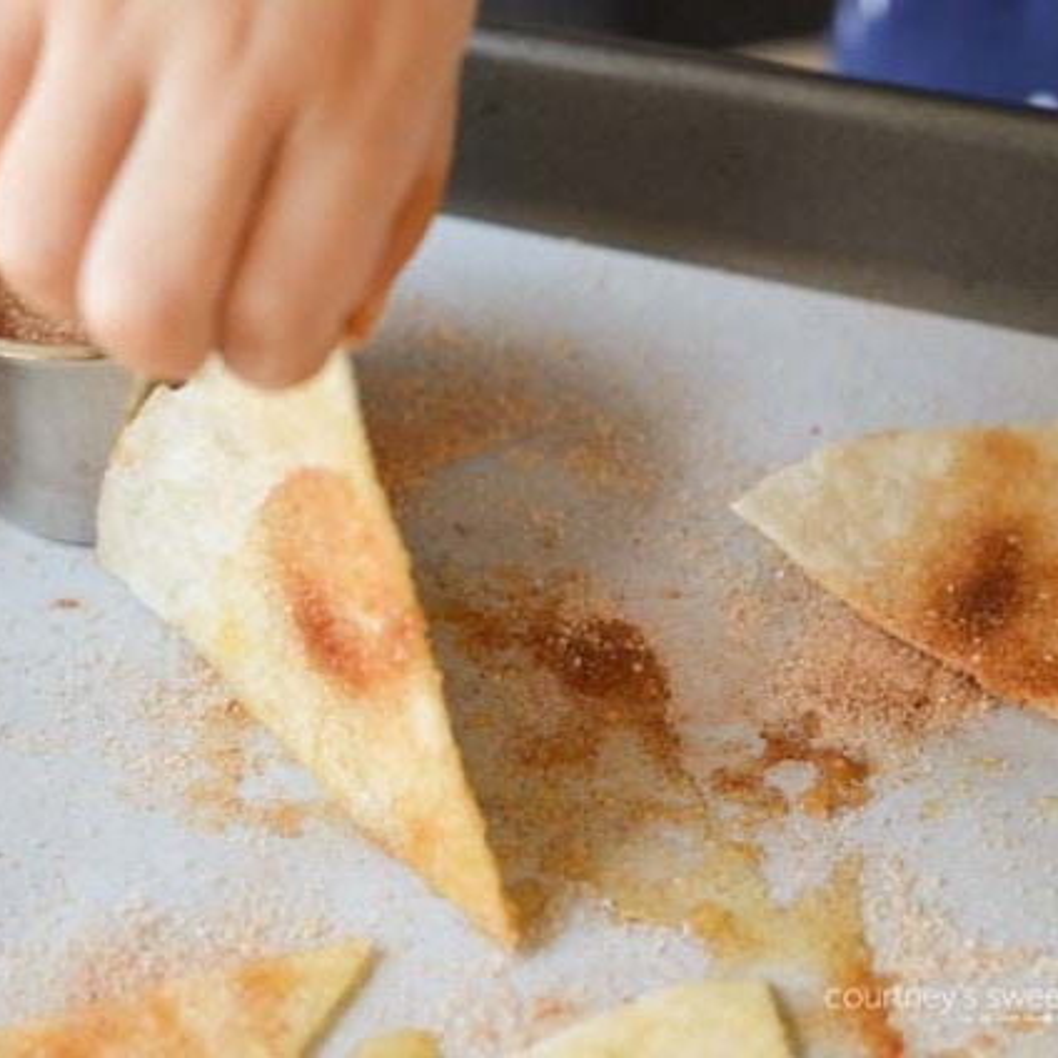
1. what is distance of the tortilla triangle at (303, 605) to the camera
around 40.2 cm
